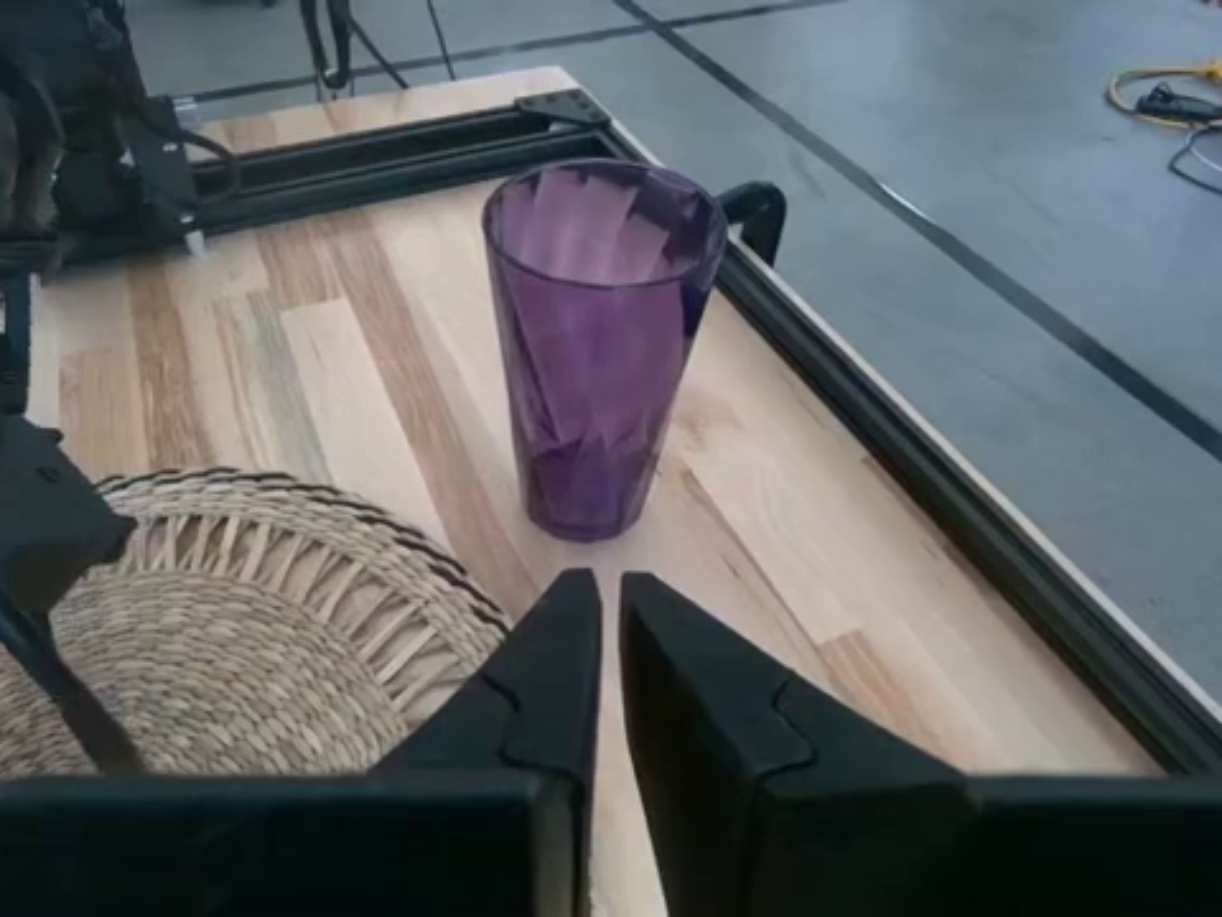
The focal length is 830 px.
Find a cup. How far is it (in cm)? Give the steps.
Position in the image: (607, 230)
Edges: (596, 160), (643, 501)
Size in pixels = √((643 − 596)² + (501 − 160)²) = 344 px
Actual size ≈ 14.9 cm
Depth = focal length × actual size ÷ size in pixels = 830 × 14.9 ÷ 344 = 36.0 cm
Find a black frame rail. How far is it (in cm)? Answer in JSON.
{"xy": [357, 169], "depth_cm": 61.0}
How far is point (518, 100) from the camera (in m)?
0.664
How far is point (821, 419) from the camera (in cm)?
44.6
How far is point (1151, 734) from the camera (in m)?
0.318
